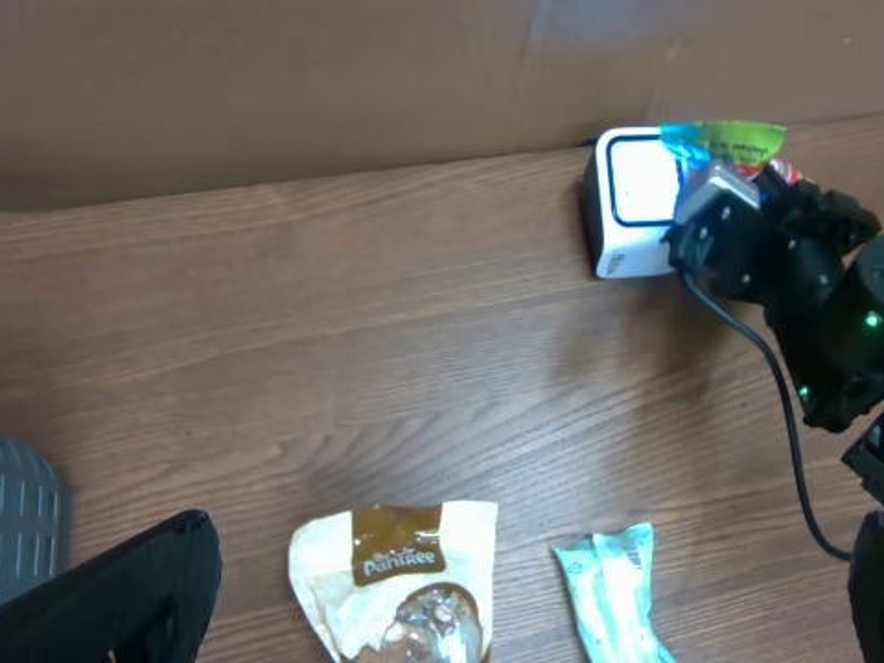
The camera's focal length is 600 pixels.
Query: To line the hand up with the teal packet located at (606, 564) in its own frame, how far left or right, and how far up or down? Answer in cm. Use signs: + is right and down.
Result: (+6.4, +31.1)
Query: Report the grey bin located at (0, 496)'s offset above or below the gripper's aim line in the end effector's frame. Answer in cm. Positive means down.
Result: +17.5
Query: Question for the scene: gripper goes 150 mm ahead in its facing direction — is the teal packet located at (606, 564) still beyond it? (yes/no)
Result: Yes
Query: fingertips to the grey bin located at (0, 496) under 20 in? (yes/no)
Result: Yes
